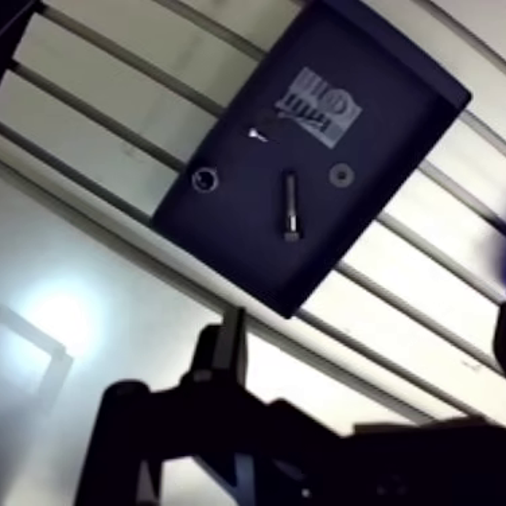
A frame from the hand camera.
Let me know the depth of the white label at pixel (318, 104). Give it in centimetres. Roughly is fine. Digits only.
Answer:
35
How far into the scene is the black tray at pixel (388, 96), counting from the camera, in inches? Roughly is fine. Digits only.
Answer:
14
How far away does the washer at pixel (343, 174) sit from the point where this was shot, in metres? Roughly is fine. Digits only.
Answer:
0.37
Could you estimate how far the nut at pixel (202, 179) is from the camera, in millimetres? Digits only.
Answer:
366
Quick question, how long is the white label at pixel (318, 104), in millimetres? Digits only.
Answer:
51
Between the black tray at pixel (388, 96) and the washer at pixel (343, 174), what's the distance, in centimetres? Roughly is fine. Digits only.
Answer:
7
